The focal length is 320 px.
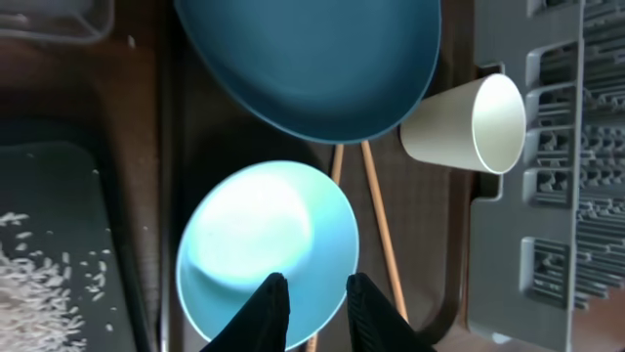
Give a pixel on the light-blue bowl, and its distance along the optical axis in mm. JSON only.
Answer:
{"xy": [265, 235], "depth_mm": 233}

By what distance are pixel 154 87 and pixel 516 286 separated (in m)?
0.38

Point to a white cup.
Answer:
(479, 121)

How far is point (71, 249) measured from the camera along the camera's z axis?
17.7 centimetres

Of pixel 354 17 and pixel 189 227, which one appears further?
pixel 354 17

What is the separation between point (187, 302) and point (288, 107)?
145 millimetres

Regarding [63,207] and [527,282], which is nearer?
[63,207]

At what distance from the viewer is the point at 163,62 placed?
199 millimetres

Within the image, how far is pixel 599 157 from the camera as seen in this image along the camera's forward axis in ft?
1.61

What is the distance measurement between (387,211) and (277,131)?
0.434ft

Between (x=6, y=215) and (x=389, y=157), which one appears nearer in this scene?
(x=6, y=215)

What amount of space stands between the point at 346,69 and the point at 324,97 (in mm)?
33

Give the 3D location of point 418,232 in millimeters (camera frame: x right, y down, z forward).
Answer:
(106, 57, 325)

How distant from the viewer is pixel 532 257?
0.32 meters

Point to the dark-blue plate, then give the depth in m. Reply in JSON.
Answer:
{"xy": [312, 59], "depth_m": 0.249}

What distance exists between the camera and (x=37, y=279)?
6.67 inches

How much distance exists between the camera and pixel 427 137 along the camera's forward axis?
0.879 ft

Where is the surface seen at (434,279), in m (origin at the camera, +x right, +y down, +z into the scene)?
(0.128, 0.110, 0.340)

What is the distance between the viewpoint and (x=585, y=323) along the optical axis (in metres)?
0.56

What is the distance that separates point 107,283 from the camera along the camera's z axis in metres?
0.19
